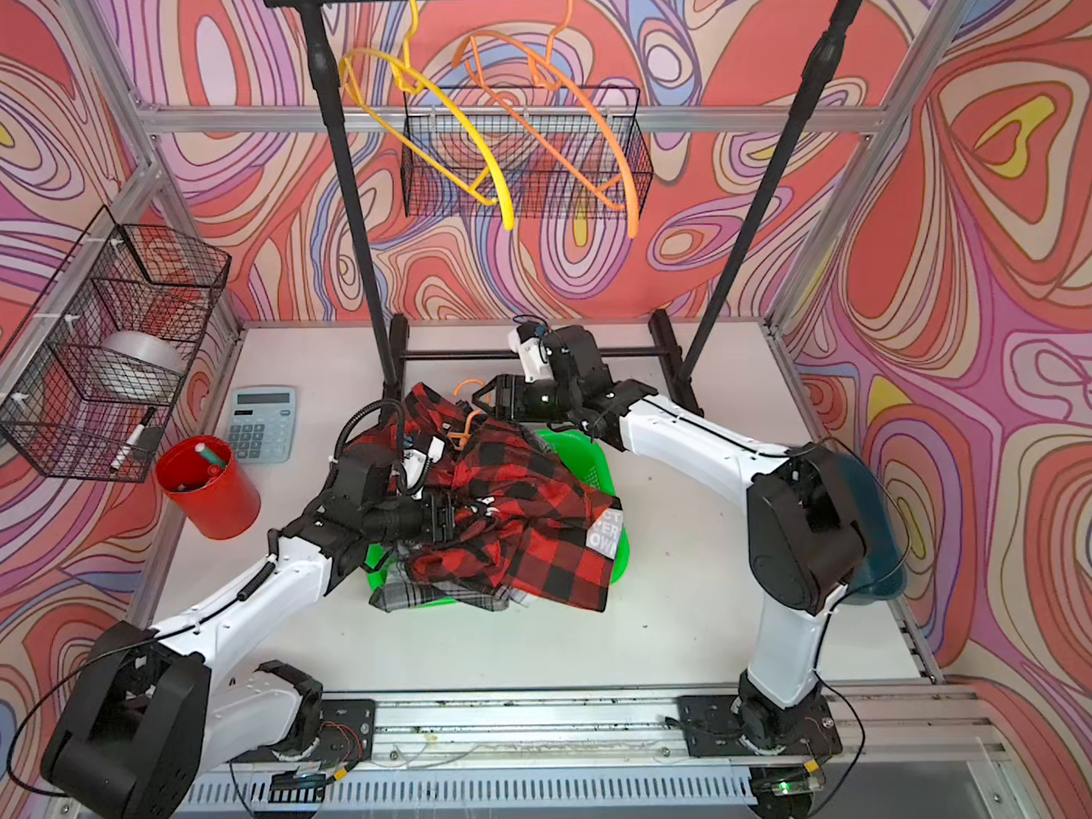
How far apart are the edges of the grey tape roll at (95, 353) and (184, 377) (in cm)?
10.2
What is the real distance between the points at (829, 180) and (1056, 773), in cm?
89.3
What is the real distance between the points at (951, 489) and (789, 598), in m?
0.477
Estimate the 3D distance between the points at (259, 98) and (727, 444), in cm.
85.6
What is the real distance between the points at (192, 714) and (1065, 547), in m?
0.911
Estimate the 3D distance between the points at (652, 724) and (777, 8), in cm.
101.1
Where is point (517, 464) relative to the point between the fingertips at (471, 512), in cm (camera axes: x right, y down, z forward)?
6.8, -6.9, 0.5
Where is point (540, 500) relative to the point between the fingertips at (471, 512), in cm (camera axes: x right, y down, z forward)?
9.6, -2.7, -4.0
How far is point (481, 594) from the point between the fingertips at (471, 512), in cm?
12.2
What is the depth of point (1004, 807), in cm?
70.1
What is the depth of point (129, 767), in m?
0.401
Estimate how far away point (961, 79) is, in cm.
79.9
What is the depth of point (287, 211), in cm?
106.1
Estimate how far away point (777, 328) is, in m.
1.267
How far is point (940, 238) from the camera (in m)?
0.820
